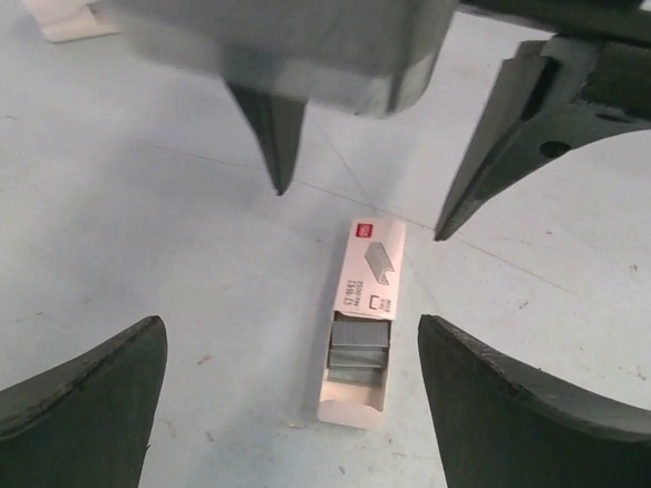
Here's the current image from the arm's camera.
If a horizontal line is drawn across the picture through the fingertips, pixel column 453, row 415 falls below it.
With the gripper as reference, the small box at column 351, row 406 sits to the right.
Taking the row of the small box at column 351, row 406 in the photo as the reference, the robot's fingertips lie above it.
